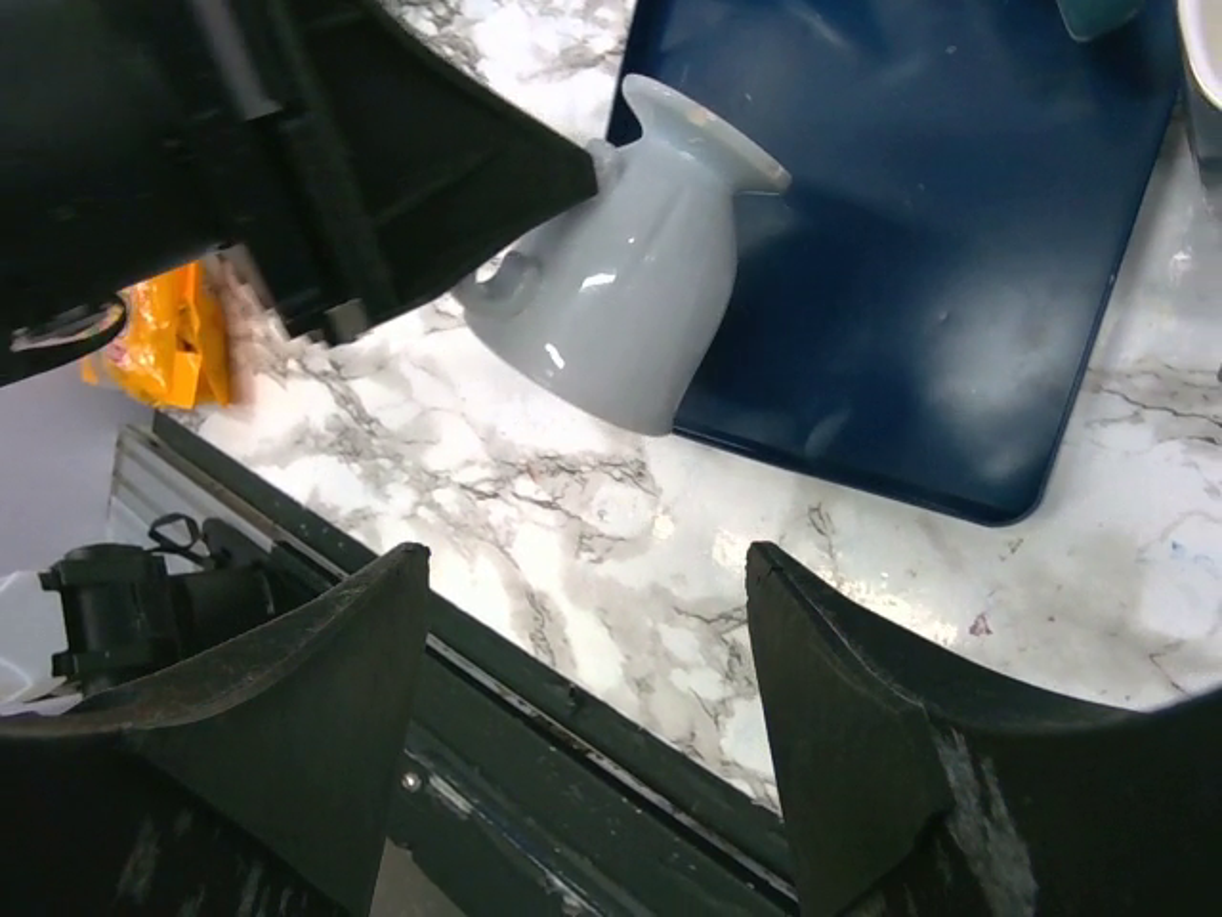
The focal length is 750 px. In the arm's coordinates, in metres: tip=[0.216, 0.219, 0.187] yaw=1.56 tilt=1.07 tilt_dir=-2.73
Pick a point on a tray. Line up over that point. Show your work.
Tray: pixel (902, 348)
Going straight down, the gripper lands at: (872, 529)
Error right in the image ~ 0.015 m
Error up in the image ~ 0.067 m
Image right, in the arm's axes = (cos(yaw), sin(yaw)) = (cos(1.56), sin(1.56)) = (0.011, 1.000)
Image up, in the arm's axes = (-sin(yaw), cos(yaw)) = (-1.000, 0.011)
Move = error right * image right + error up * image up = 0.015 * (0.011, 1.000) + 0.067 * (-1.000, 0.011) = (-0.067, 0.016) m
Goal = tip + move = (0.216, 0.219) + (-0.067, 0.016) = (0.149, 0.235) m
Distance to move = sqrt((-0.067)**2 + 0.016**2) = 0.069 m
Lined up already (within 0.02 m)? 0.069 >= 0.02, so no
